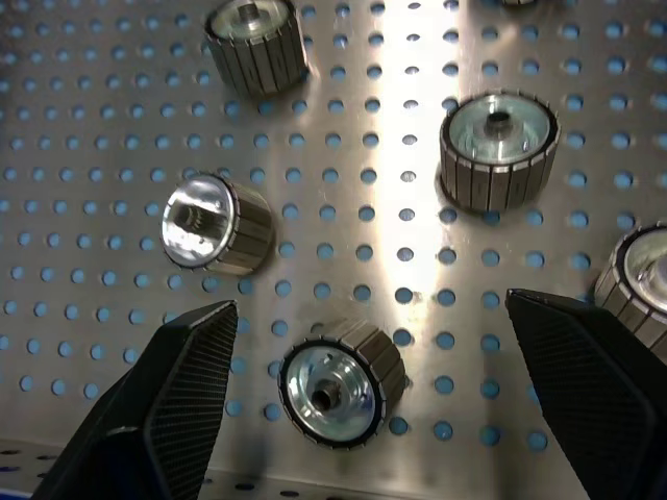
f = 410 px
[request] If your eyes travel down the frame, which of the metal roller at (341, 379) or the delivered roller at (253, 35) is the final one they meet?
[reply] The metal roller.
[request] If this photo were flipped upside down, would the delivered roller at (253, 35) appear below the metal roller at (341, 379)?
[reply] Yes.
